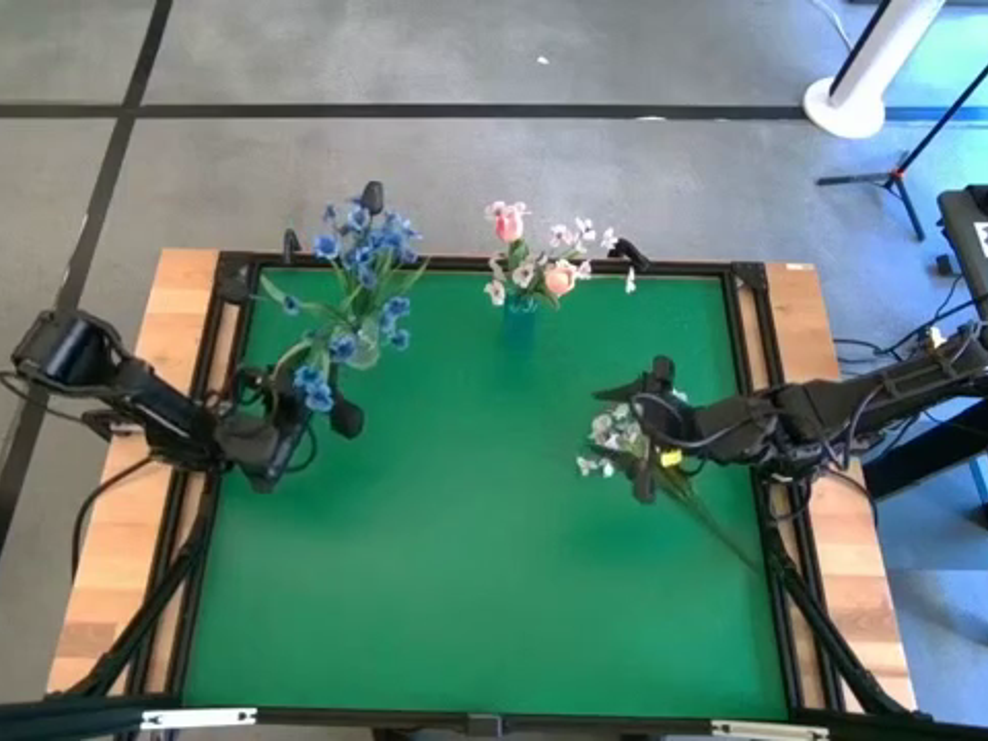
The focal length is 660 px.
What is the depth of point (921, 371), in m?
0.71
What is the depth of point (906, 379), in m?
0.71
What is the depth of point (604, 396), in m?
0.84
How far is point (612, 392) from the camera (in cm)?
83.7
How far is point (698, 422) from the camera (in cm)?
76.4
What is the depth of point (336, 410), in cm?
89.8
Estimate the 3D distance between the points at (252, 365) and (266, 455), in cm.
15.3
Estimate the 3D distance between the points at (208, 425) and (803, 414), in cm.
71.5
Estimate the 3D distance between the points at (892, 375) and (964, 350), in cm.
7.6
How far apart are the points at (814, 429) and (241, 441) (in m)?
0.66
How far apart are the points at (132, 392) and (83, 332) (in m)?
0.08
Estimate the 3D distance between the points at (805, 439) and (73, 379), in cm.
80.4
